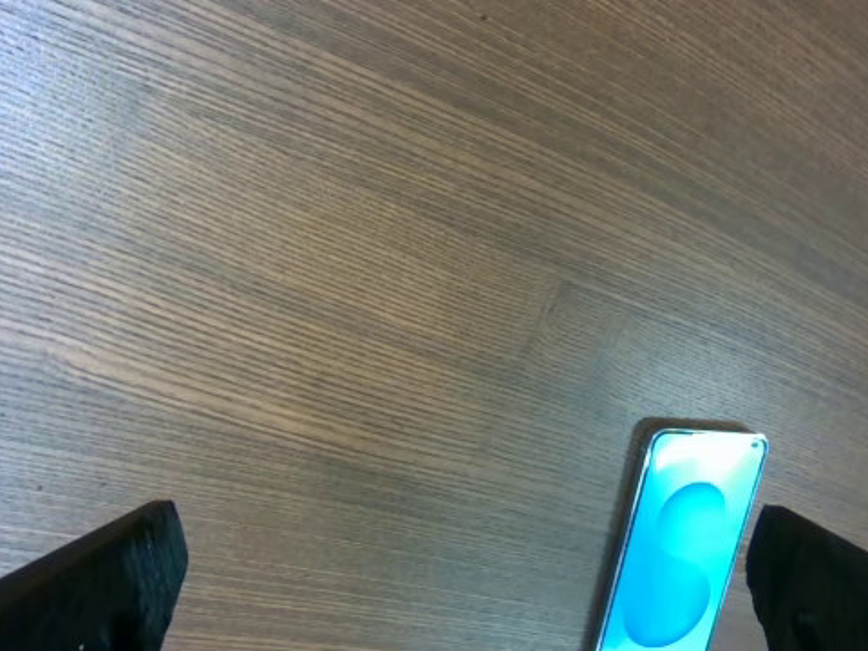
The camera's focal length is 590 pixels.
sideways alignment to the phone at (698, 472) ... 10.9 cm right
the phone along-axis offset from fingertips ... 15.5 cm
